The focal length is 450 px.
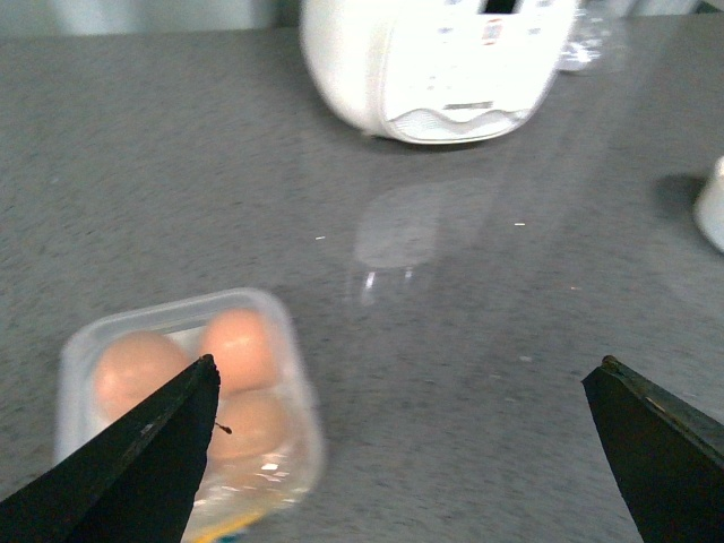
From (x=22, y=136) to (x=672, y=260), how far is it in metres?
0.54

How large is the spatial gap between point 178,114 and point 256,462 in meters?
0.35

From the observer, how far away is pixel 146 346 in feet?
0.64

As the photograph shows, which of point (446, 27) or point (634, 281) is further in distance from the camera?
point (634, 281)

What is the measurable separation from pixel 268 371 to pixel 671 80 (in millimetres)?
655

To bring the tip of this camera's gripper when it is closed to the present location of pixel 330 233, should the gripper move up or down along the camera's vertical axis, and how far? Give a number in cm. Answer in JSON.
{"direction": "up", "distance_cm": 5.5}

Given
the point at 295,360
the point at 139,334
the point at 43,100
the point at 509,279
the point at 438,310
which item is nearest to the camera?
the point at 139,334

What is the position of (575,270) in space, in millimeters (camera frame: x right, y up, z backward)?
(163, 6, -342)

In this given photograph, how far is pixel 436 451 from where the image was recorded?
0.793 feet

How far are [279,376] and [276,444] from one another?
3.1 centimetres

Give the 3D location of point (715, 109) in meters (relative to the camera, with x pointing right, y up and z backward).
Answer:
(0.427, 0.204, -0.540)

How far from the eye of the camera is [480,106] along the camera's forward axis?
37.7 cm

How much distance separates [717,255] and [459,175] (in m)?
0.22

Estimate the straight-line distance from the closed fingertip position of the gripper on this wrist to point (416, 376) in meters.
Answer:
0.17

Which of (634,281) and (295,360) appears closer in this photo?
(295,360)

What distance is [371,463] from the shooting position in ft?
0.77

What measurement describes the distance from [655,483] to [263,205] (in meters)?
0.31

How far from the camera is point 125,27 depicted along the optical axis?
484mm

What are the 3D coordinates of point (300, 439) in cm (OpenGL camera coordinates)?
(-2.6, -6.8, -19.0)

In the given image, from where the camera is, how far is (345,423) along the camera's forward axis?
24.7cm

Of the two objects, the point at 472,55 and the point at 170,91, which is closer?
the point at 472,55

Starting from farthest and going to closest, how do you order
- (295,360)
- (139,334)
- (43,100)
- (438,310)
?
(43,100) → (438,310) → (295,360) → (139,334)

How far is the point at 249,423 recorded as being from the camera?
0.18m

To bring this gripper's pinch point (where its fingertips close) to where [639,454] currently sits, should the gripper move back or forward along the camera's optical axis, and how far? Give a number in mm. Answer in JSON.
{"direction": "back", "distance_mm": 17}

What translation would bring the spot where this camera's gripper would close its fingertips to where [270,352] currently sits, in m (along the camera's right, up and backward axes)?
(-0.050, -0.012, -0.105)

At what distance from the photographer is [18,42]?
46.6 centimetres

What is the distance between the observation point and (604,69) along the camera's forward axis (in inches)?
22.97
